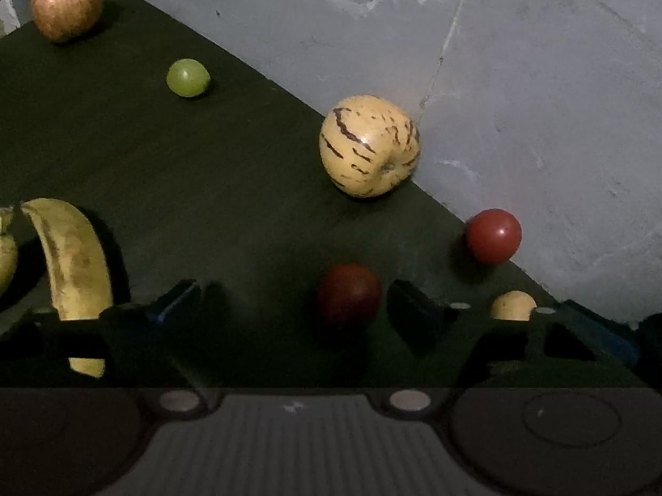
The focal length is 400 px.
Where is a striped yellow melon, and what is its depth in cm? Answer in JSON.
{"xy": [369, 146], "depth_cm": 18.2}
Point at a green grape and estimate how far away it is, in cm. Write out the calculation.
Location: (188, 77)
Edge pixels: (174, 93), (202, 64)
Span in pixels = √((202 − 174)² + (93 − 64)²) = 40 px
Physical span ≈ 2.6 cm
Depth = focal length × physical span ÷ span in pixels = 400 × 2.6 ÷ 40 = 26.0 cm
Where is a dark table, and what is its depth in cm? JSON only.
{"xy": [164, 164], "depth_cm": 22.4}
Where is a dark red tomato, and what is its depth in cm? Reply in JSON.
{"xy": [349, 293], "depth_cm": 16.0}
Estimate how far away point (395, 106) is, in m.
0.196
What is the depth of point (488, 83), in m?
0.163
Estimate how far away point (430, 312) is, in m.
0.115
